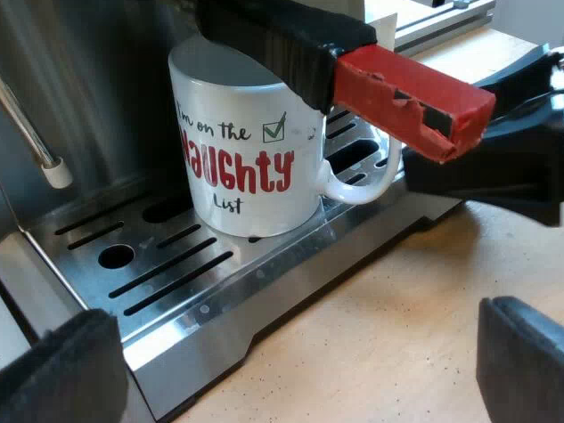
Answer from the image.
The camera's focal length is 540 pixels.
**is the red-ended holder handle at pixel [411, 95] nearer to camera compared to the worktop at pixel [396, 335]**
Yep

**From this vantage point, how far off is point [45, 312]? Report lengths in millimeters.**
About 280 millimeters

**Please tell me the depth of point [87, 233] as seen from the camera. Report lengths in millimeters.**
About 317 millimeters

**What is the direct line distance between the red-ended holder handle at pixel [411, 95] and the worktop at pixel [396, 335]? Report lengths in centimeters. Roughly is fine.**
About 21 centimeters

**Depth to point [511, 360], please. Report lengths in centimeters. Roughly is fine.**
About 10 centimeters

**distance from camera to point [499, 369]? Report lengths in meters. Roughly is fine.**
About 0.11 meters

